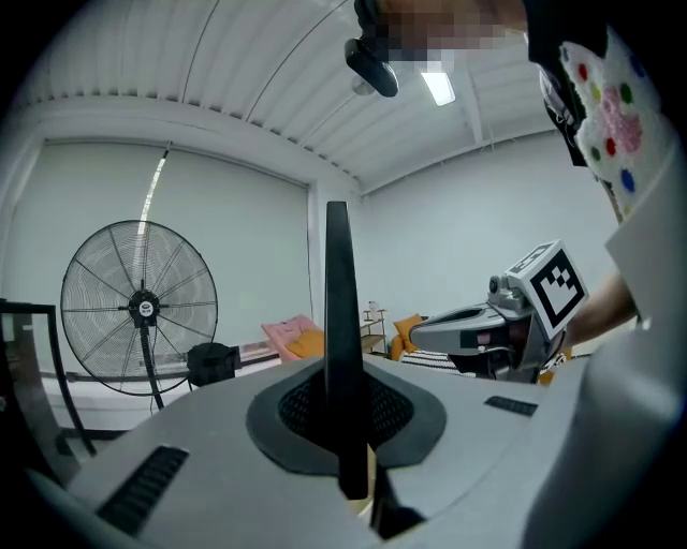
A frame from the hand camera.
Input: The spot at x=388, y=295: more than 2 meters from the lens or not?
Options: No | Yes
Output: Yes
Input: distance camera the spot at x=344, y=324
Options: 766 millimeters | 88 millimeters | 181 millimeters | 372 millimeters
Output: 88 millimeters
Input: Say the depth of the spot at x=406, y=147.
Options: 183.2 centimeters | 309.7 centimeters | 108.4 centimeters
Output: 183.2 centimeters
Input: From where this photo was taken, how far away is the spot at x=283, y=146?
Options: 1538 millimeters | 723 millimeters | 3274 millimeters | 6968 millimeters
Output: 1538 millimeters
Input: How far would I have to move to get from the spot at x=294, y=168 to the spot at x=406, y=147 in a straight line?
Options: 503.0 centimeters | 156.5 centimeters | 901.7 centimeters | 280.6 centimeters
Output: 156.5 centimeters
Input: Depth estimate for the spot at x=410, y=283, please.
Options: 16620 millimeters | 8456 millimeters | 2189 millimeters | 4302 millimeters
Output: 2189 millimeters
